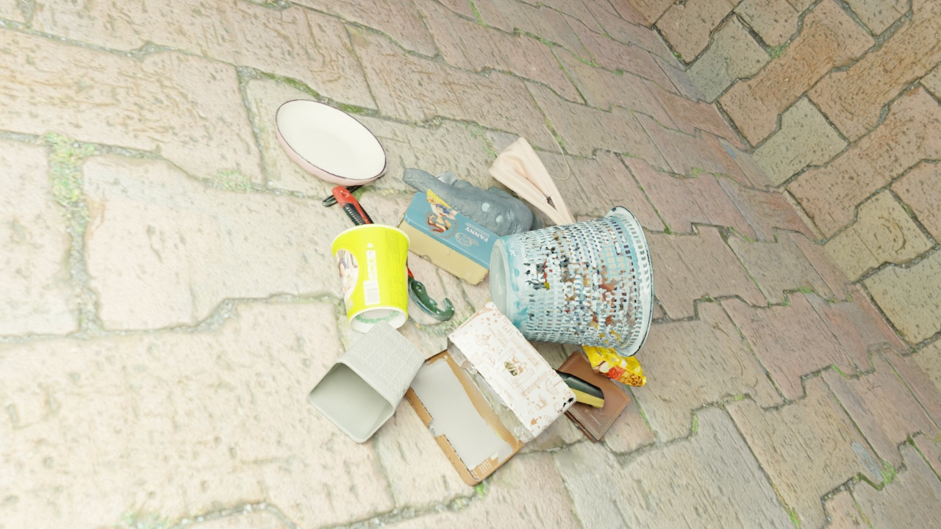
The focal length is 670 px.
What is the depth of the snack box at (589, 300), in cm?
119.6
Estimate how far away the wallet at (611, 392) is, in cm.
108.5
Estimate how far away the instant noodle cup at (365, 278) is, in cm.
92.9
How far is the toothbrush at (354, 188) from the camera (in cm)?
110.5
